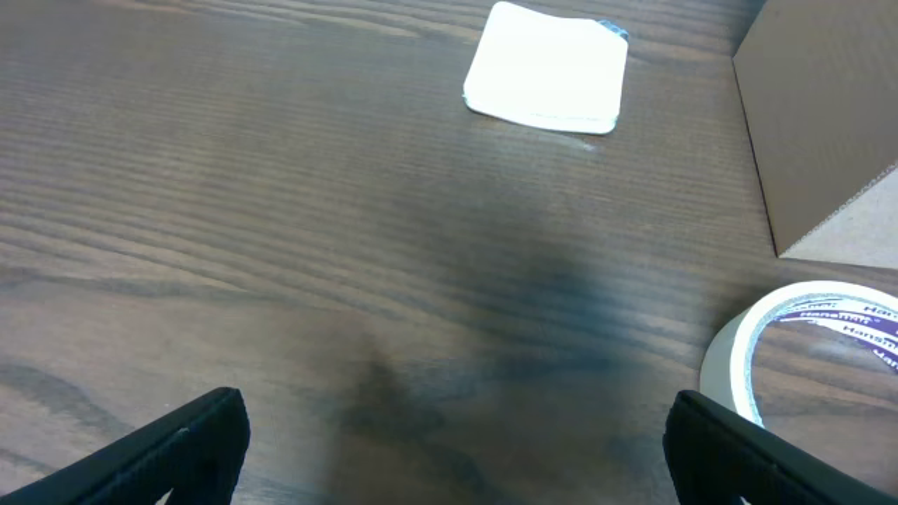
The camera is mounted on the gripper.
camera image wise should i go up or down to be aiming at the box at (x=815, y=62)
Return JSON.
=> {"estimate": "up"}
How far do I need to slide sideways to line up with the white tape roll (meters)? Return JSON. Positive means right.
=> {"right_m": 0.149}
From this vantage point, how far off is the white tape roll (meters)? Return JSON.
=> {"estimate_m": 0.170}
right shift needed to reach the box? Return JSON.
=> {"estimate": true}
Along the approach direction, how far must the gripper still advance to reach the box (meters)? Return JSON.
=> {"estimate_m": 0.132}
